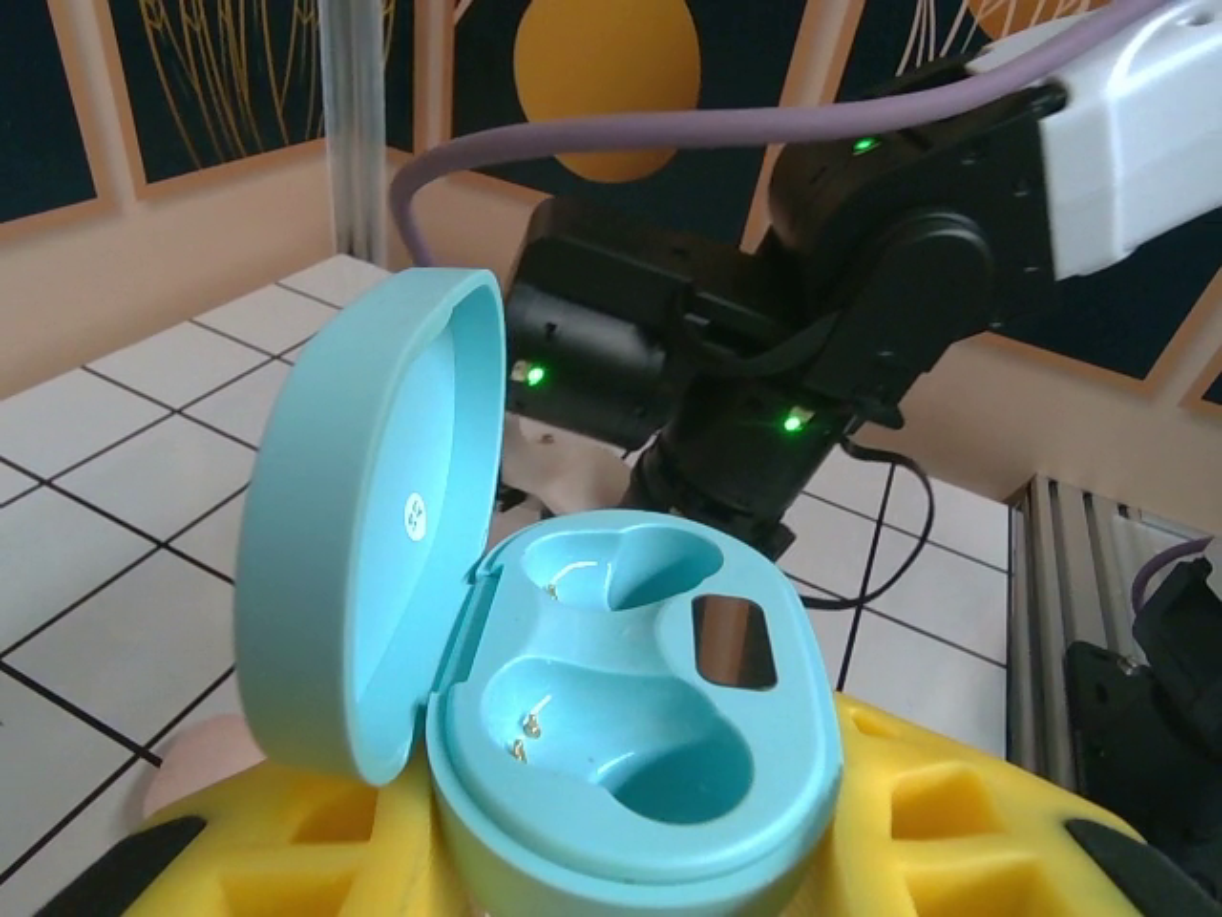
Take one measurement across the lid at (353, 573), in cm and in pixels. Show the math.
Actual size ≈ 4.7 cm
Edges: (310, 769), (422, 270)
Apparent size = √((422 - 310)² + (769 - 270)²) = 511 px
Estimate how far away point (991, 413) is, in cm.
67.1
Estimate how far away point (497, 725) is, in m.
0.07
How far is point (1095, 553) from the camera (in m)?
0.60
